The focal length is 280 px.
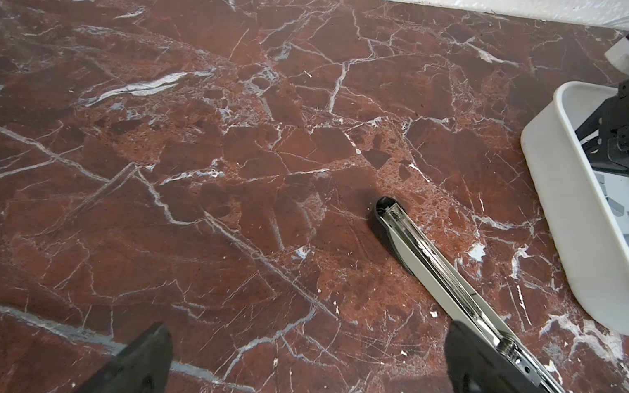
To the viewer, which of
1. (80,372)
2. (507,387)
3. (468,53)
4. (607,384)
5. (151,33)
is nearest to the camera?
(507,387)

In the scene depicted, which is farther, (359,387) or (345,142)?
(345,142)

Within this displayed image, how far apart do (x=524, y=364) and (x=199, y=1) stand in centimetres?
49.0

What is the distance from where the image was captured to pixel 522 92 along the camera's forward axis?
39.3 centimetres

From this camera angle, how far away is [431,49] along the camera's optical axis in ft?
1.296

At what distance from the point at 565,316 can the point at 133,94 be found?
468 millimetres

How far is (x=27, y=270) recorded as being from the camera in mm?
205

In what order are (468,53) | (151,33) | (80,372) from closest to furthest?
(80,372) < (151,33) < (468,53)

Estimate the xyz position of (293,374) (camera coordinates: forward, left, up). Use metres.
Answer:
(0.213, 0.016, -0.122)

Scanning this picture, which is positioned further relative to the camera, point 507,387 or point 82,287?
point 82,287

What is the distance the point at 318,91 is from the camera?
0.323 meters

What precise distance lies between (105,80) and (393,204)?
31.4cm

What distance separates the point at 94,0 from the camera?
0.316 metres

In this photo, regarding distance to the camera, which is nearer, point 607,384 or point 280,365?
point 280,365

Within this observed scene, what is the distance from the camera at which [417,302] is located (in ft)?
0.824

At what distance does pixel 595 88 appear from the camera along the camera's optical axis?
310mm

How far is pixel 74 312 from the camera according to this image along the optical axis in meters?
0.201

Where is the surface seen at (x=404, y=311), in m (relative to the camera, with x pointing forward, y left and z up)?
(0.246, -0.077, -0.091)

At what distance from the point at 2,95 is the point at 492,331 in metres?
0.476

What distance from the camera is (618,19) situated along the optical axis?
541mm

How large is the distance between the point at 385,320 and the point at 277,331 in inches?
3.56

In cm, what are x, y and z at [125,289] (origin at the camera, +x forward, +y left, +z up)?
(21.2, 14.4, -6.6)

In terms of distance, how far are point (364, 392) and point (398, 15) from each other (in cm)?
45.1
